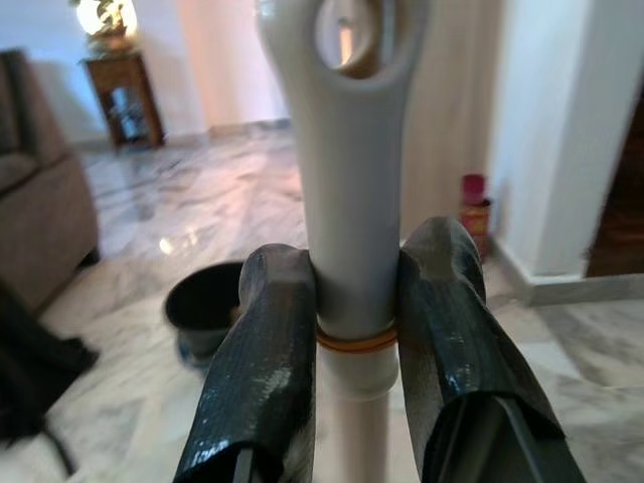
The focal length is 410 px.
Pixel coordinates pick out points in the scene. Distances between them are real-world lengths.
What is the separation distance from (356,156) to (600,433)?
1076 millimetres

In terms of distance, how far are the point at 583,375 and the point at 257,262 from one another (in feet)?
3.749

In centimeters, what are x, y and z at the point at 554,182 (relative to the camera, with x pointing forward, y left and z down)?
(102.3, -57.6, -14.0)

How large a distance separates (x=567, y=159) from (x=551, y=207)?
130mm

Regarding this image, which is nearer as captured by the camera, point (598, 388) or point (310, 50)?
point (310, 50)

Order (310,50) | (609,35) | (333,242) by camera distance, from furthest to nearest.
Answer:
(609,35) > (333,242) > (310,50)

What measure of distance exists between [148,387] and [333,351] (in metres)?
1.157

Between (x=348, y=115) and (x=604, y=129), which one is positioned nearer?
(x=348, y=115)

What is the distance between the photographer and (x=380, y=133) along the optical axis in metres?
0.069

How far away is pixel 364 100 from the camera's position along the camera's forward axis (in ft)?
0.212

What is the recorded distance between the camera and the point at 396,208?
0.273 ft

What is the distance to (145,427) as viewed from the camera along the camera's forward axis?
38.65 inches

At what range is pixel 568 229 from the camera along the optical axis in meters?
1.089

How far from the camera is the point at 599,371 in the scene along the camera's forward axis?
99.0 cm

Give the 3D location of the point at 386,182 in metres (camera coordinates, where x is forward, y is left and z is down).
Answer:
(0.077, -0.012, -0.010)

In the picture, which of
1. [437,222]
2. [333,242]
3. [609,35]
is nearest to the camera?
[333,242]

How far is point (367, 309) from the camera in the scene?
0.090 metres

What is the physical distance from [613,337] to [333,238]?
1.279 meters

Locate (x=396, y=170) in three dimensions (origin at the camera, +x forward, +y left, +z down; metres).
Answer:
(0.078, -0.014, -0.013)

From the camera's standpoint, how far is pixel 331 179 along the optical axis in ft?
0.242

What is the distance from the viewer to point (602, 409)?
2.988 ft

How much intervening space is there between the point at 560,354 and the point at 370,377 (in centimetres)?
114.3

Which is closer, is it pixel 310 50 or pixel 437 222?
pixel 310 50
